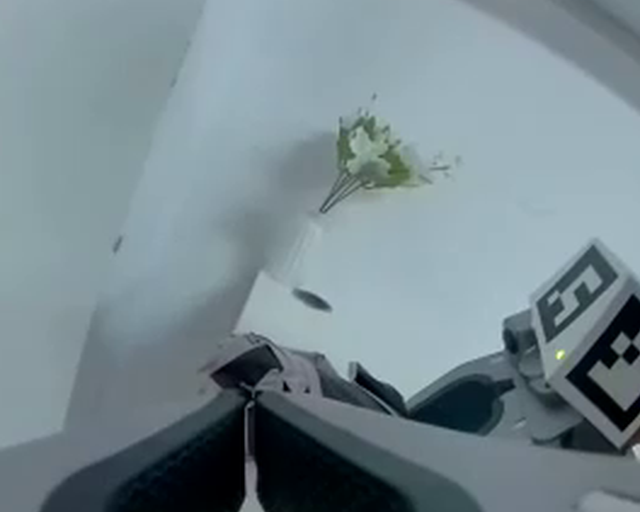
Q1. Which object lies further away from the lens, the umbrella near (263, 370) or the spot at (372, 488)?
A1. The umbrella near (263, 370)

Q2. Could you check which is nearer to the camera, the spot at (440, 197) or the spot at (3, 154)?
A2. The spot at (3, 154)

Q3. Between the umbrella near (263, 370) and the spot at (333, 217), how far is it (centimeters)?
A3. About 43.7 cm

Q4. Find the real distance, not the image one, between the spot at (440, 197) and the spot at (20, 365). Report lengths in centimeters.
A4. About 76.6 cm

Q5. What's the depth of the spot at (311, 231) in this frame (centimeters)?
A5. About 55.9 cm

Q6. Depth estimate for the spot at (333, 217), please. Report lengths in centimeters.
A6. About 62.5 cm

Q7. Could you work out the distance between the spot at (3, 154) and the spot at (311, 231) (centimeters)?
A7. About 48.9 cm

